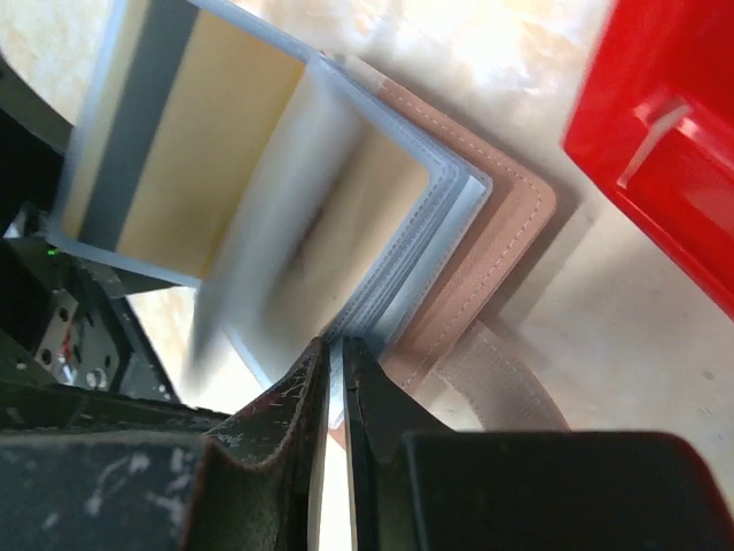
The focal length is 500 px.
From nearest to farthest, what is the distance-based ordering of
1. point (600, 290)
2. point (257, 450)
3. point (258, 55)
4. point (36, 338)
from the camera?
point (257, 450), point (600, 290), point (258, 55), point (36, 338)

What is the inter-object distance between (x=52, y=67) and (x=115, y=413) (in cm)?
33.8

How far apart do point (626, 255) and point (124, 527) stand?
122mm

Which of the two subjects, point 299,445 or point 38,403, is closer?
point 299,445

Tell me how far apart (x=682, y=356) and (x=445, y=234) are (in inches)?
2.43

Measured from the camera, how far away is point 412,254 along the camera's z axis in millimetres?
131

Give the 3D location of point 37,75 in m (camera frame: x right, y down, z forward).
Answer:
(-0.252, -0.153, 0.366)

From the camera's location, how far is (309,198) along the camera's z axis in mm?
154

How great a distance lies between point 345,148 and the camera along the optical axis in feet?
0.473

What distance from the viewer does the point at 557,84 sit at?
12.7cm

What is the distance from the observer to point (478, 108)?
0.142 meters

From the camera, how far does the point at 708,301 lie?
11.2 cm

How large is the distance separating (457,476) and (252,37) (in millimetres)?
145

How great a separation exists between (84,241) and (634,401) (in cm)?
17.2

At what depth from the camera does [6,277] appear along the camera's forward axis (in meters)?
0.168

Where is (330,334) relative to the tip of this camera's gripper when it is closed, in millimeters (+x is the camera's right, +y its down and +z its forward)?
(-2, -4, -4)

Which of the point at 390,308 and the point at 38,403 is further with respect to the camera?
the point at 390,308

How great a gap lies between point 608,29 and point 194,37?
0.113m

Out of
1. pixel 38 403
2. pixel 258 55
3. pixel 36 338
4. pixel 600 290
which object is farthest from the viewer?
pixel 36 338

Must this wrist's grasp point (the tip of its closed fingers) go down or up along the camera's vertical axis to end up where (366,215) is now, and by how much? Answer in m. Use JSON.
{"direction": "up", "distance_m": 0.038}

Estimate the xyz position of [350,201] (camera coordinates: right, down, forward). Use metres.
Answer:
(-0.005, -0.021, 0.143)

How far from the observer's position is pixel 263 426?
82mm

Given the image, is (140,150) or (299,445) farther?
(140,150)

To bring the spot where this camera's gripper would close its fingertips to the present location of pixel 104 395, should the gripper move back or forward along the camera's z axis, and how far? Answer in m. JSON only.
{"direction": "back", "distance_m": 0.032}

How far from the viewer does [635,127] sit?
0.078m

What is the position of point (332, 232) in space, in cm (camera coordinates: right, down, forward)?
(-1.1, -1.3, 14.8)

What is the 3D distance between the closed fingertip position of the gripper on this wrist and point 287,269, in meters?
0.031
